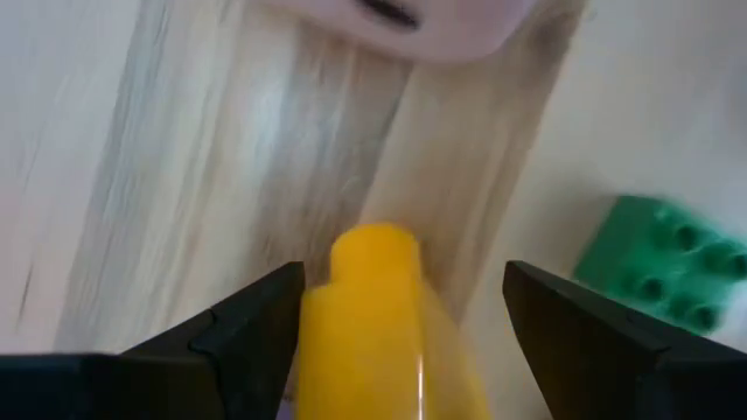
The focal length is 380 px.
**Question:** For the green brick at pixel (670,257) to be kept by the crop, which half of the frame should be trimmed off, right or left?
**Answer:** left

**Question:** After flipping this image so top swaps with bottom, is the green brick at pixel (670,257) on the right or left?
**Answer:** right

